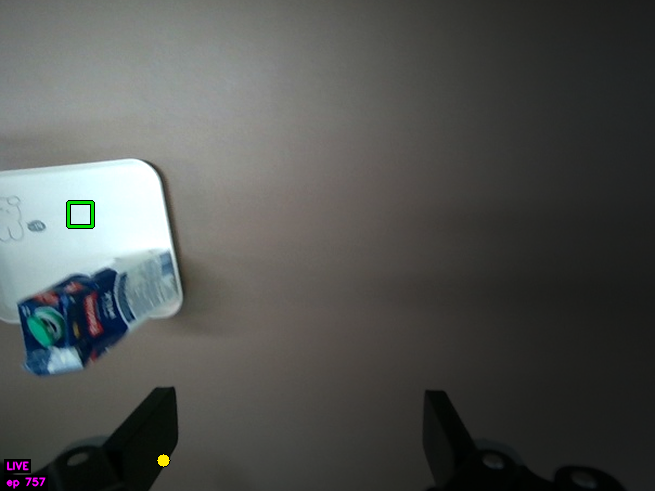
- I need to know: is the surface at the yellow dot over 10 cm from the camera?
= yep
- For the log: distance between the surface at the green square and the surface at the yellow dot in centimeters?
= 53.6
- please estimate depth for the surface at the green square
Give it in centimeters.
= 57.6
